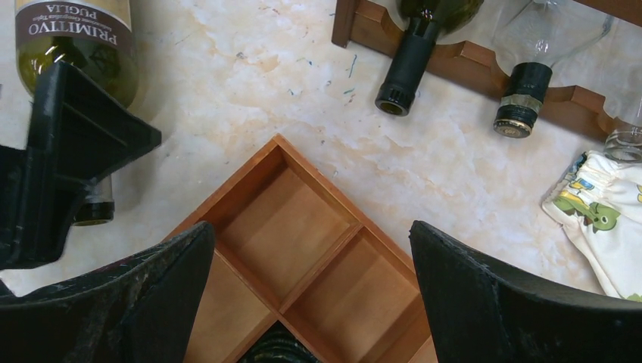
> Pulling a string tight with the wine bottle at (553,28) as the anchor and the brown label at (74,19) as the far end, which way does it stretch in the image, right or left?
left
> After the wrist spins the camera half a turn around its viewing axis, where would the wine bottle at (553,28) be relative to the brown label at (74,19): right or left?
left
